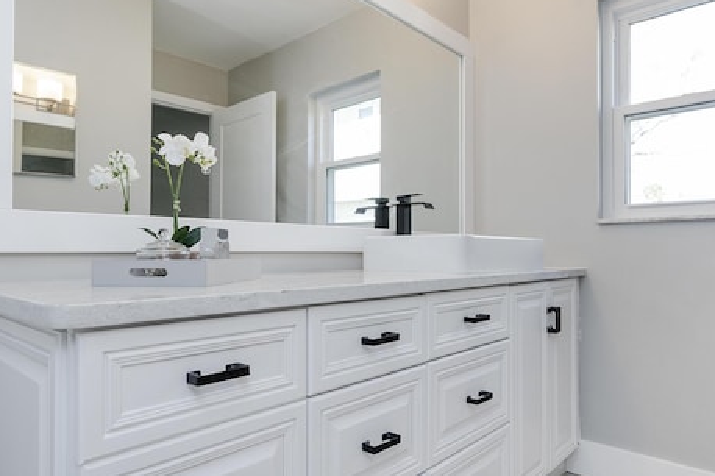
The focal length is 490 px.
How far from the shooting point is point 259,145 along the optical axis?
155 centimetres

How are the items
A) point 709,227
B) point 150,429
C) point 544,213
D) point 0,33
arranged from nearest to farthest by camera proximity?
point 150,429
point 0,33
point 709,227
point 544,213

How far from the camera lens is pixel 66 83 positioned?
114cm

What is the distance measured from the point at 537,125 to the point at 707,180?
694mm

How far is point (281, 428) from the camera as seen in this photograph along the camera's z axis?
2.85 feet

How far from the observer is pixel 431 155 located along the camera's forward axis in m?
2.19

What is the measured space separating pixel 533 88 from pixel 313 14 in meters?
1.08

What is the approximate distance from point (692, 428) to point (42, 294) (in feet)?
6.88

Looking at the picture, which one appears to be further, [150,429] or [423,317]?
[423,317]

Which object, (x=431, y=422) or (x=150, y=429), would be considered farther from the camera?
(x=431, y=422)

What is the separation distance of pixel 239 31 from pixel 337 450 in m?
1.22

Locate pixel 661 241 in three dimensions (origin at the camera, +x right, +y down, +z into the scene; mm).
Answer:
(1163, 12, 1847)

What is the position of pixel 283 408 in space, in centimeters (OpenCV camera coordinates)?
(-13, 31, 87)

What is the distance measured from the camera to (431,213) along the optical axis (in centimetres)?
220

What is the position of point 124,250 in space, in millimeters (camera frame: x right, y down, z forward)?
(-563, 31, 1197)

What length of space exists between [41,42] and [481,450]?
1491 mm

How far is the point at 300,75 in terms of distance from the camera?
1666 mm

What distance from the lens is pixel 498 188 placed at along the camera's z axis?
2.32 meters

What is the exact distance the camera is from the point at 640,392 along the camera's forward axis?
6.22ft

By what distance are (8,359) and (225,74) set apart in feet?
3.11

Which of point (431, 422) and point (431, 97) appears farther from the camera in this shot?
point (431, 97)

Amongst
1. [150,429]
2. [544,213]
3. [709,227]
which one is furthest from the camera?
[544,213]

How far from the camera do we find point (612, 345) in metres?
1.97
